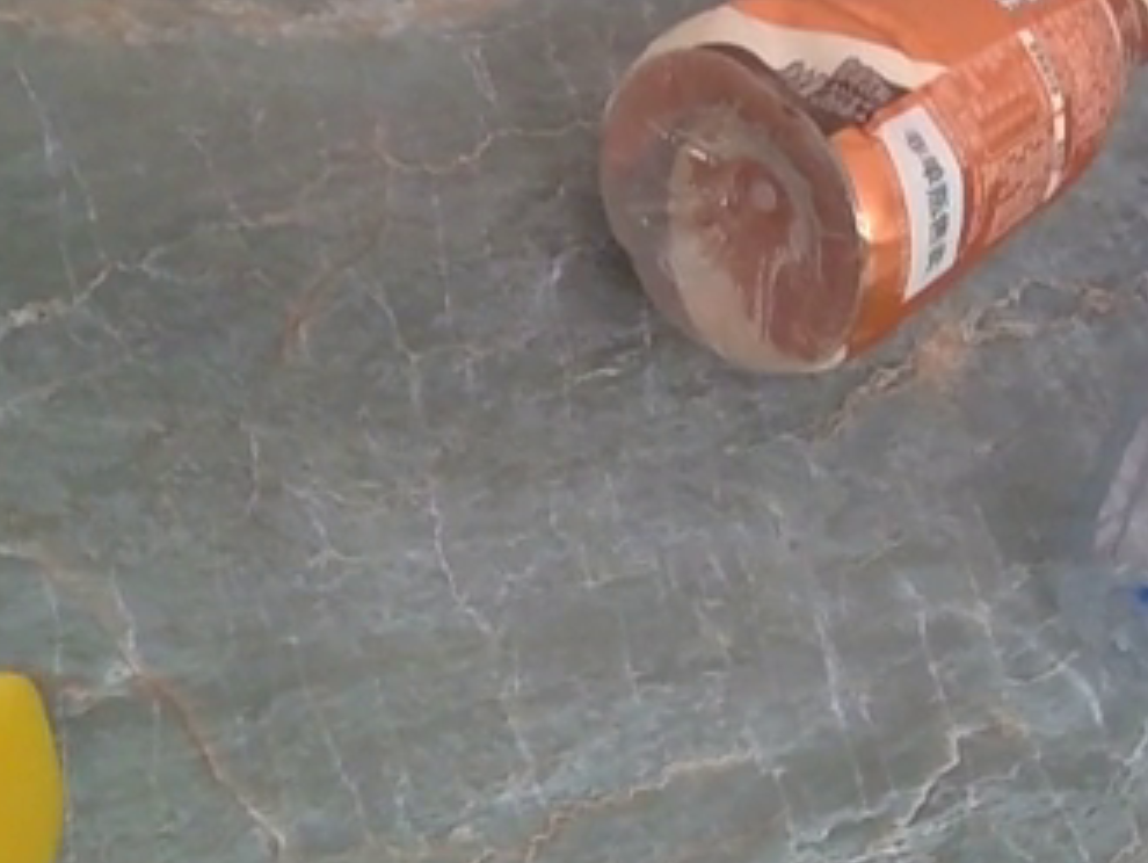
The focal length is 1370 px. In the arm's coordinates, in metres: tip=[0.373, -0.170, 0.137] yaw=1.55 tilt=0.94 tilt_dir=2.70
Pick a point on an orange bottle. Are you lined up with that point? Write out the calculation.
Orange bottle: at (836, 137)
Going straight down, the gripper lands at: (317, 766)
Gap right in the image ≈ 0.050 m
Gap up in the image ≈ 0.083 m
Image right, in the arm's axes = (cos(yaw), sin(yaw)) = (cos(1.55), sin(1.55)) = (0.021, 1.000)
Image up, in the arm's axes = (-sin(yaw), cos(yaw)) = (-1.000, 0.021)
Move = gap right * image right + gap up * image up = 0.050 * (0.021, 1.000) + 0.083 * (-1.000, 0.021) = (-0.082, 0.052) m
Target = tip + move = (0.373, -0.170) + (-0.082, 0.052) = (0.291, -0.118) m
Distance to move = sqrt((-0.082)^2 + 0.052^2) = 0.097 m
Lined up (within 0.02 m)? 0.097 >= 0.02, so no
